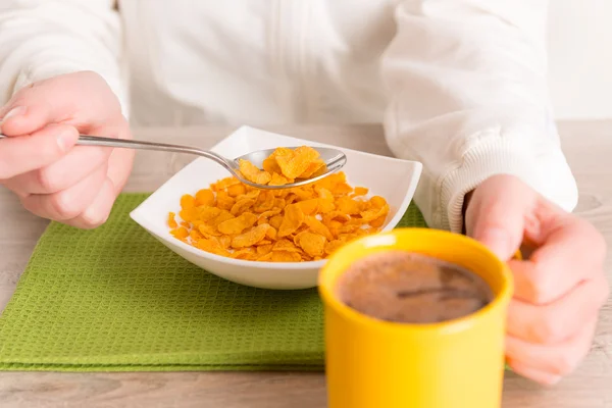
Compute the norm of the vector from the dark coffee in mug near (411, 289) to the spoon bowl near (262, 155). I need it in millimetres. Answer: 247 millimetres
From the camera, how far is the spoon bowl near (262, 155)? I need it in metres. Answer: 0.682 metres
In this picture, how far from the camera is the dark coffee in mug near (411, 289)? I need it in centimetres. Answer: 45.5 centimetres
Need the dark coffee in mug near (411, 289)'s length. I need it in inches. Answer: 2.6 inches
